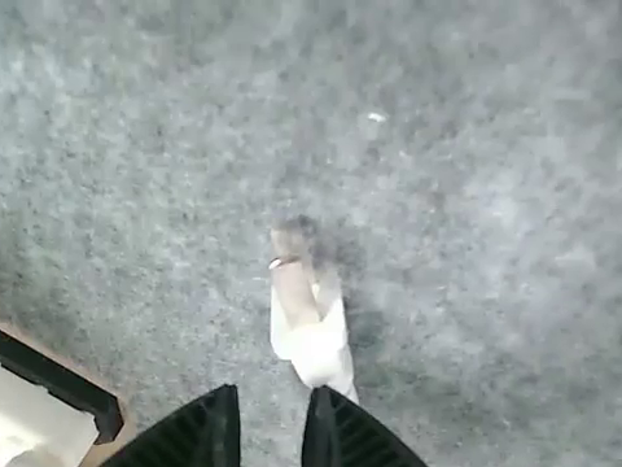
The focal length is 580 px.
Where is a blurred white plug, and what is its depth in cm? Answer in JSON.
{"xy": [310, 318], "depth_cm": 12.8}
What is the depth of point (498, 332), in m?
0.12
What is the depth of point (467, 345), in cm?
12.6
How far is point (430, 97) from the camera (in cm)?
9.7
